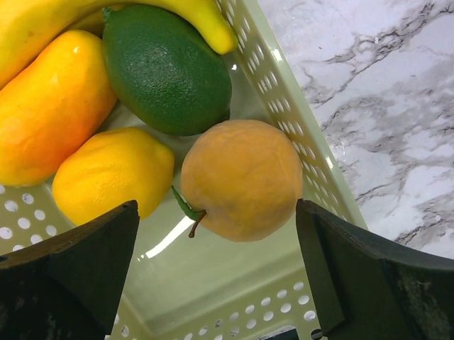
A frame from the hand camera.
Q: Someone behind the camera is looking at the banana. Which way should they turn their head to see the orange peach, right or left?
A: right
Q: Relative to the banana, is steering to the right a move away from or toward it?
A: away from
Q: After rotating the image 360 degrees, does the orange peach appear to the left of the orange mango?
A: no
Q: To drag the orange mango away from the centre of the photo, which way should it be pulled, left or right?
A: left
Q: Which side of the image, right or left, is nearer to the yellow lemon?
A: left
